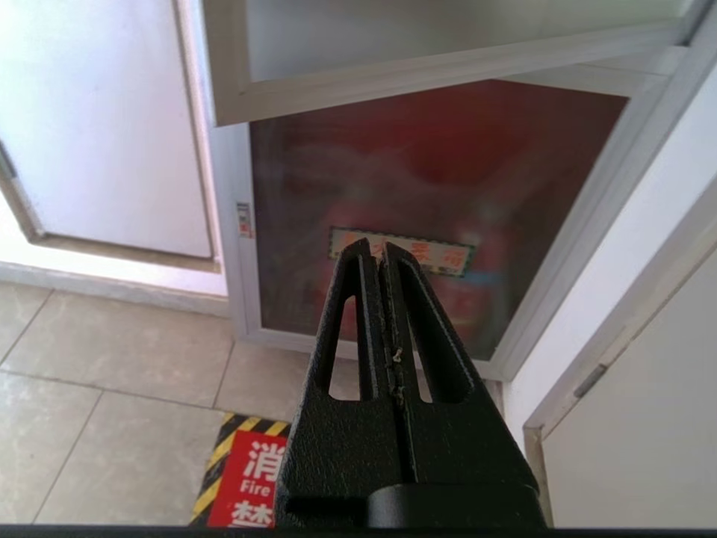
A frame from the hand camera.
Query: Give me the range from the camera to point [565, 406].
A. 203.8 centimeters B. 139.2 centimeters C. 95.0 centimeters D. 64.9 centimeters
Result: C
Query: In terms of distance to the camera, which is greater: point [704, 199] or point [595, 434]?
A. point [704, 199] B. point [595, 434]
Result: B
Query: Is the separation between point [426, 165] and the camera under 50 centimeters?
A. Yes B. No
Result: B
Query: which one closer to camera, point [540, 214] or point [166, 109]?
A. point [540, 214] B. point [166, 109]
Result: A
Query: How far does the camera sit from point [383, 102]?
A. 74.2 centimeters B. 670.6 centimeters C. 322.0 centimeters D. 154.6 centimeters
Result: A
